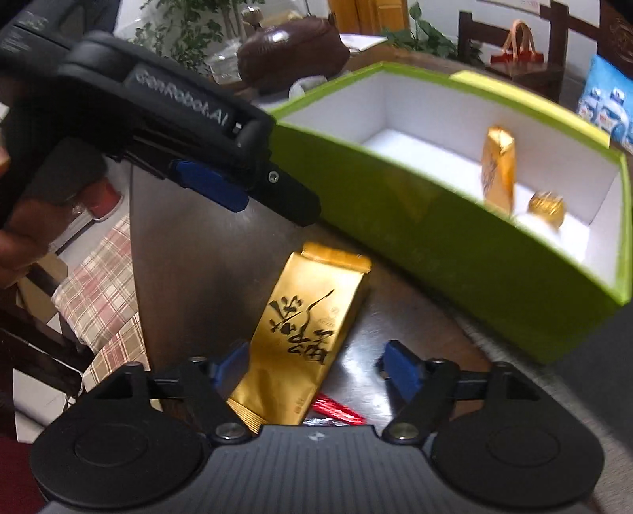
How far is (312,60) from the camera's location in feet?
1.38

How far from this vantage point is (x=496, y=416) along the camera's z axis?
0.06m

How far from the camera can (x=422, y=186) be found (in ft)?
0.49

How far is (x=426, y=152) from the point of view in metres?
0.31

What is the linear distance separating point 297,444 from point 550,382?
0.650 ft

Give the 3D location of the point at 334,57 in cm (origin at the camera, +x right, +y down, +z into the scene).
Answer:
(3.5, -40.3, 44.0)

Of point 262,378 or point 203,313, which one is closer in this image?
point 262,378

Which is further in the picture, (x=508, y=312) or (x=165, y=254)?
(x=165, y=254)

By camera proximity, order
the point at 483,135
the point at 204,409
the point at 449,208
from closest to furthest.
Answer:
1. the point at 204,409
2. the point at 449,208
3. the point at 483,135

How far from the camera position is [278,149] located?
234mm

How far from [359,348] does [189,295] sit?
0.16 m

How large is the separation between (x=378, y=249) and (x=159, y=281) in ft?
0.70

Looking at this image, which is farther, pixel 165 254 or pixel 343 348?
pixel 165 254

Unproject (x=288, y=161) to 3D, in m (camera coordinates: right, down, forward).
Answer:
(-0.023, -0.095, 0.236)

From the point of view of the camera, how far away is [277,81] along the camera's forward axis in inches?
17.22

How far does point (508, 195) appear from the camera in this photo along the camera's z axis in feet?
0.58

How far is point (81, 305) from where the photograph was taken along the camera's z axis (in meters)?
0.67

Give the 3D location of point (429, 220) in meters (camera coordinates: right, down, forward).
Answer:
(0.067, -0.031, 0.162)

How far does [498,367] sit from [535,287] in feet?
0.25

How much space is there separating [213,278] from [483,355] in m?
0.23

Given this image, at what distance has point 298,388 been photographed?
17.1cm

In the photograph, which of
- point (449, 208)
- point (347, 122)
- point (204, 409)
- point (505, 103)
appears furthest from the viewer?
point (347, 122)

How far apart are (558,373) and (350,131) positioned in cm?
31.5
